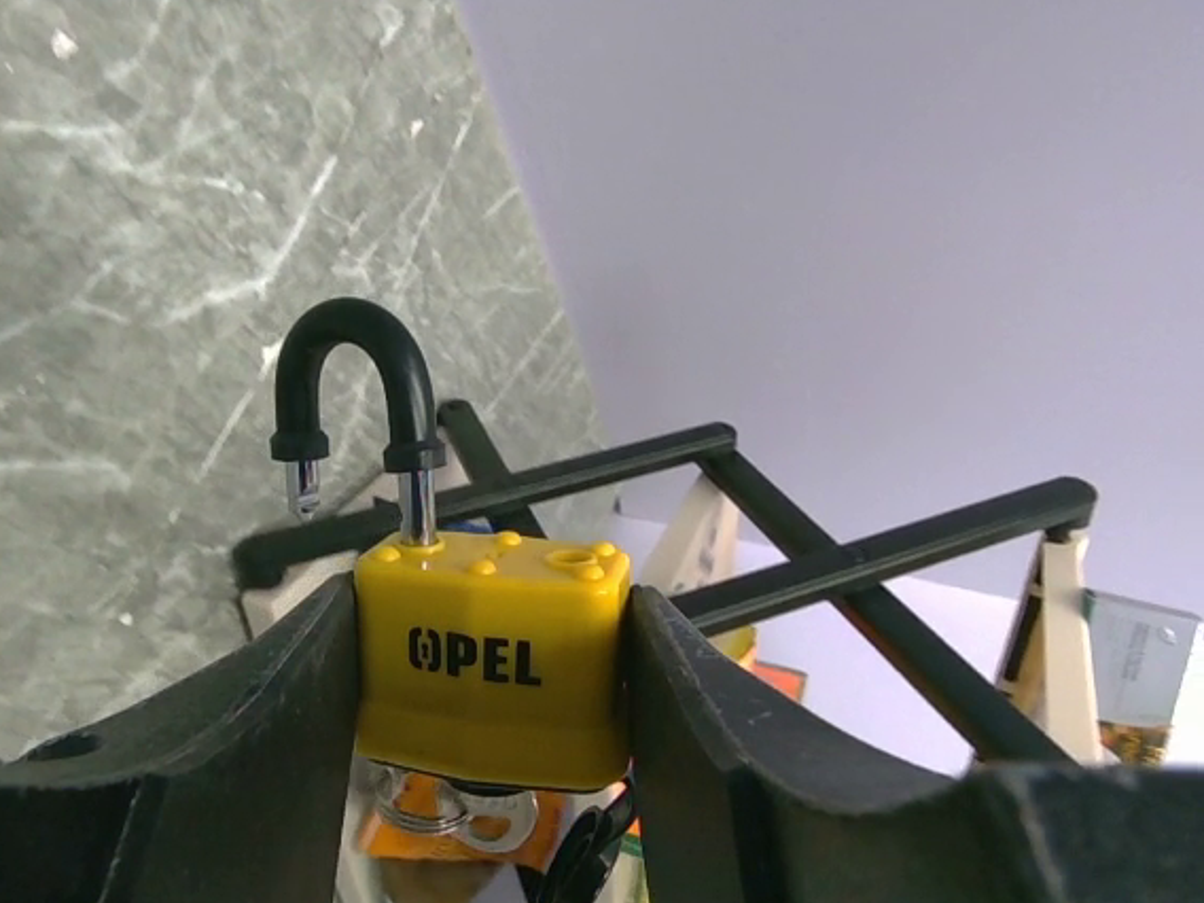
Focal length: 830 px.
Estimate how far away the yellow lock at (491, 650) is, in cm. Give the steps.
Real size ~ 4.0 cm
Opposite edges: (490, 782), (493, 534)
Size in pixels = sqrt((493 - 490)**2 + (782 - 534)**2) = 248 px
Distance from the camera = focal length * real size / size in pixels = 830 * 4.0 / 248 = 13.4 cm
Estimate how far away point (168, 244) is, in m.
0.394
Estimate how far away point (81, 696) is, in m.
0.396
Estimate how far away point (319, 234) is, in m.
0.485
